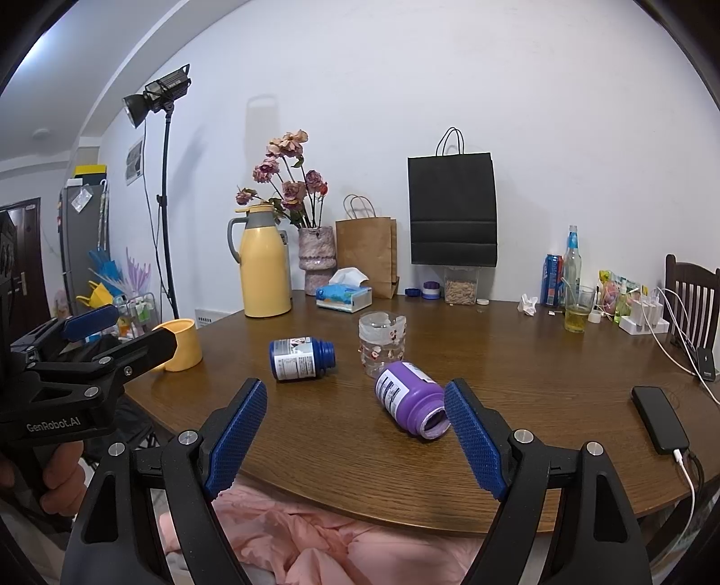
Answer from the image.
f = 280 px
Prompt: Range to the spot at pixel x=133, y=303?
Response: roughly 142.3 cm

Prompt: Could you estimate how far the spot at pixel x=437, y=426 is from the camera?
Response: roughly 27.1 cm

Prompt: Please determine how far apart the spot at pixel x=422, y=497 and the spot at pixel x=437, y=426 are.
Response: roughly 8.6 cm

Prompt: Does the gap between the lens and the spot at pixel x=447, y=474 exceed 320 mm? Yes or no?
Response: no

